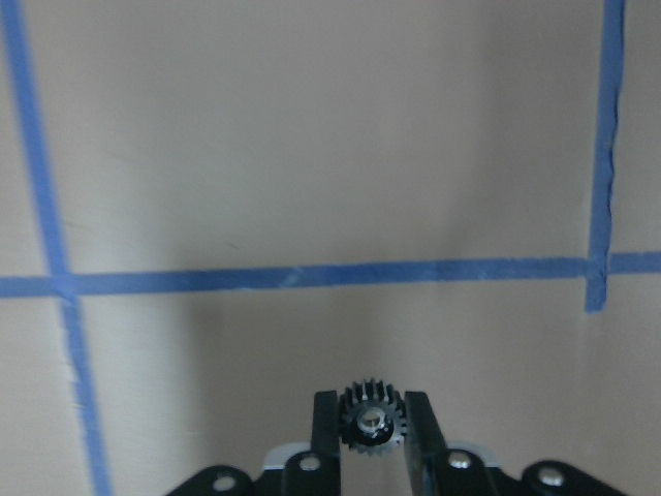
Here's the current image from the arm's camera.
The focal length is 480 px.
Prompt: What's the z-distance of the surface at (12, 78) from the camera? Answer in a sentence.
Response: The depth is 8.7 in.

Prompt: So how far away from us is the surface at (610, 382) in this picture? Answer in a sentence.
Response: It's 9.9 in away.

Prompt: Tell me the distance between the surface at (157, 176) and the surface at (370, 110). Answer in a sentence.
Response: It comes to 4.2 in.

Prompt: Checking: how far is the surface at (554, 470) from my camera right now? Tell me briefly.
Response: Roughly 4.1 in from the viewpoint.

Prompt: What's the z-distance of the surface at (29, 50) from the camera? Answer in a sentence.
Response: I'd estimate 8.6 in.

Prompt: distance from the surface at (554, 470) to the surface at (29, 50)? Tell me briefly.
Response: About 10.3 in, straight-line.

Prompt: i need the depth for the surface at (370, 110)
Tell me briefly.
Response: About 8.8 in.

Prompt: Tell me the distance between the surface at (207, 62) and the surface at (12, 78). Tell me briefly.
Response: Close to 3.6 in.

